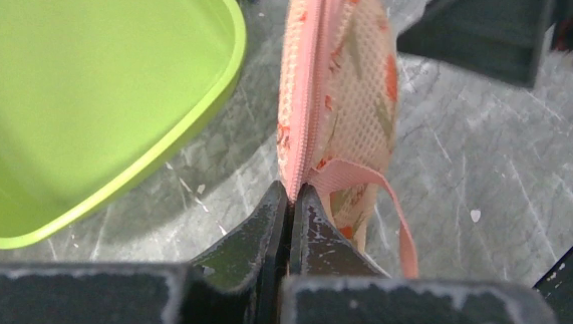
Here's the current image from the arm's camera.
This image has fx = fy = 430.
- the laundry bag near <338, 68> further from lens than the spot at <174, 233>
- No.
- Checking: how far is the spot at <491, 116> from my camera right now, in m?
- 0.375 m.
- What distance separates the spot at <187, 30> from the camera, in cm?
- 42.5 cm.
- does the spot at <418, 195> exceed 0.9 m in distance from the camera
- No.
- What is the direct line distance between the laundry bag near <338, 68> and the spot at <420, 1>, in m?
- 0.310 m.
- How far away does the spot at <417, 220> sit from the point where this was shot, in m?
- 0.371 m.
